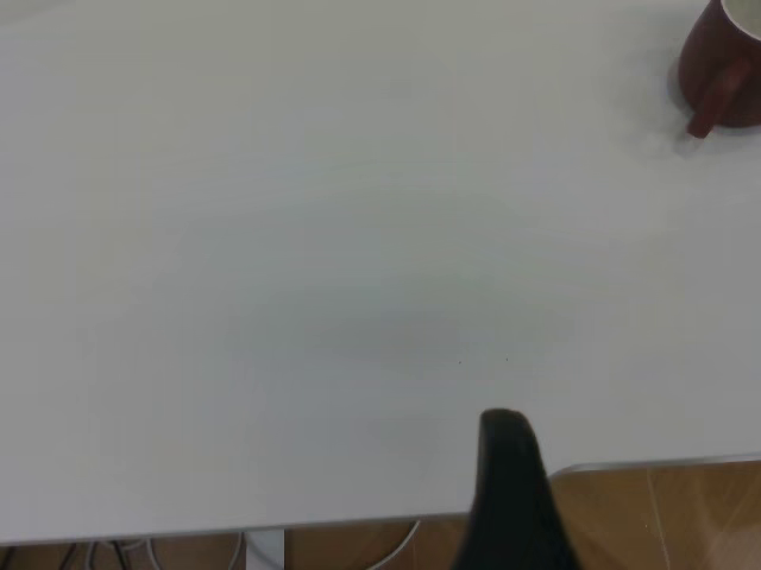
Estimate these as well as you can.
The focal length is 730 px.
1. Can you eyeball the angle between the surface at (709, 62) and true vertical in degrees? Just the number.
0
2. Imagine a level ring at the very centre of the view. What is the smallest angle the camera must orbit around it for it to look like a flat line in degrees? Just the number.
65
